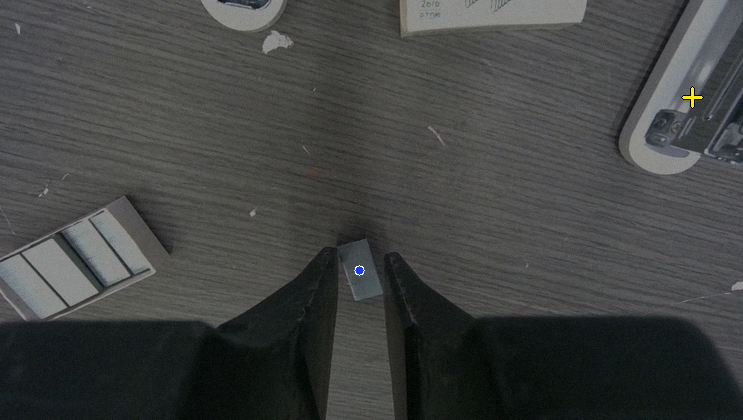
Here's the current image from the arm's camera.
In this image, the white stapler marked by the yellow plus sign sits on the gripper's right.
